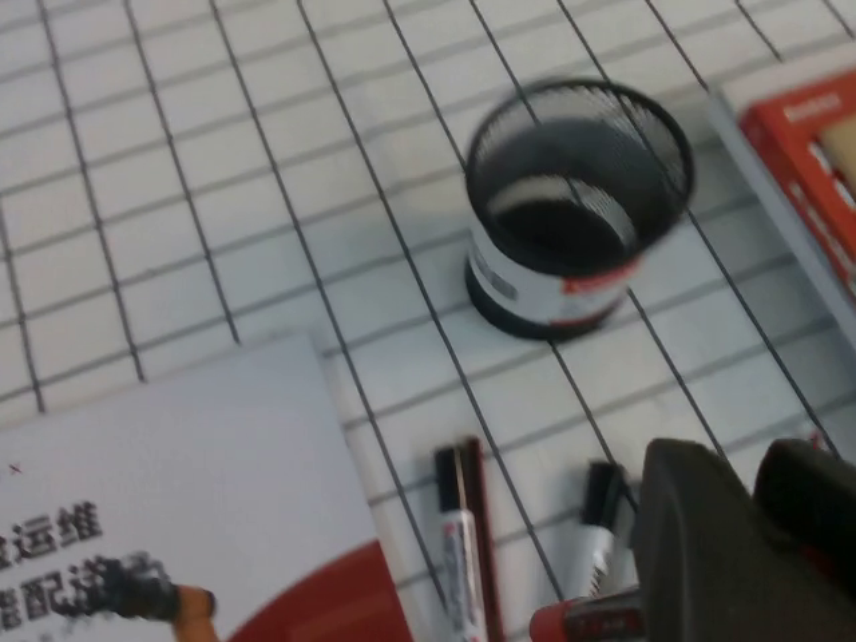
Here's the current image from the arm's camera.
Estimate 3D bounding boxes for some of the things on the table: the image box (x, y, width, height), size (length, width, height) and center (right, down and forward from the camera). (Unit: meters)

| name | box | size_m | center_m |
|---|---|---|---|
| black mesh pen holder | [465, 79, 229, 261] | [0.086, 0.084, 0.097] | [0.061, -0.043, 0.372] |

